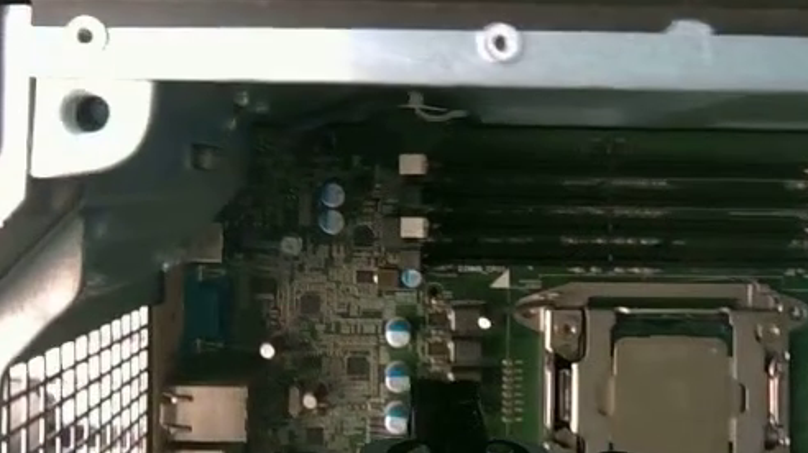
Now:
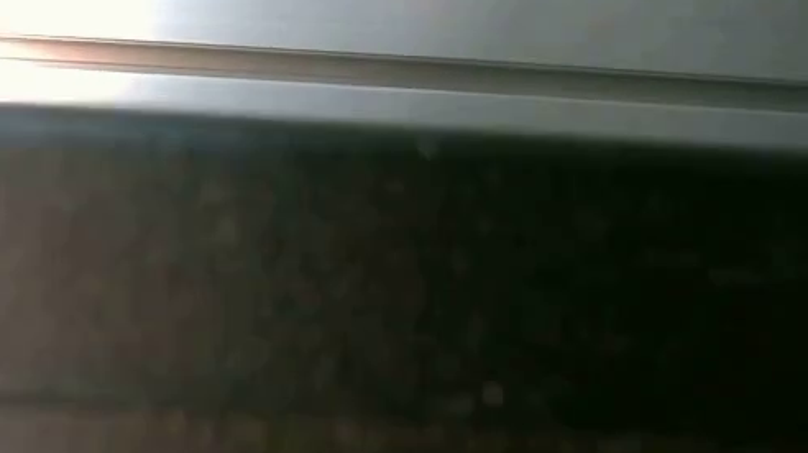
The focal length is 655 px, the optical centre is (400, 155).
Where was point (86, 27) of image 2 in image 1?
hidden
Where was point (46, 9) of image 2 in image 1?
out of view
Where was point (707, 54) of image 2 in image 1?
out of view
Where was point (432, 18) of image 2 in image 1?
out of view
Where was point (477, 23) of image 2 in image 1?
out of view
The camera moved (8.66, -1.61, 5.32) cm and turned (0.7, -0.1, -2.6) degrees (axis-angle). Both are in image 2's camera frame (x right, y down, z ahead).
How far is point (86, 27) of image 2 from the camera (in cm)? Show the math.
In image 1: hidden, so can't triangulate
Estimated depth ≈ 19.5 cm
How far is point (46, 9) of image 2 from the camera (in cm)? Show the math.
In image 1: out of view, so can't triangulate
Estimated depth ≈ 19.5 cm
